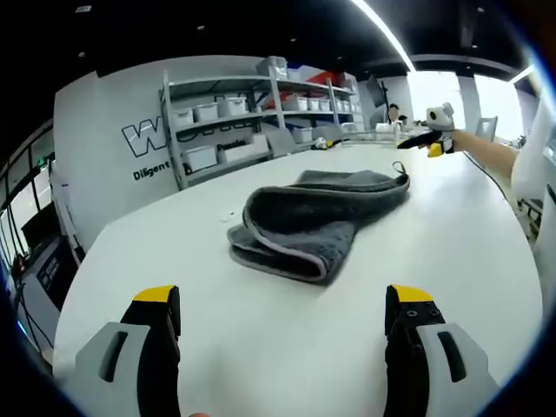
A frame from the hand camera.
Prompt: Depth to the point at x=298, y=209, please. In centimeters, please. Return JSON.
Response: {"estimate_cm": 24.3}

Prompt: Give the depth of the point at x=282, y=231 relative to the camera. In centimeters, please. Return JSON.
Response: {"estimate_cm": 23.6}

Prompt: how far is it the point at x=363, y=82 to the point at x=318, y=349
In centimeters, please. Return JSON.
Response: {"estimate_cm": 647.5}

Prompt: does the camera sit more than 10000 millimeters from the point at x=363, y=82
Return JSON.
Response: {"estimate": false}

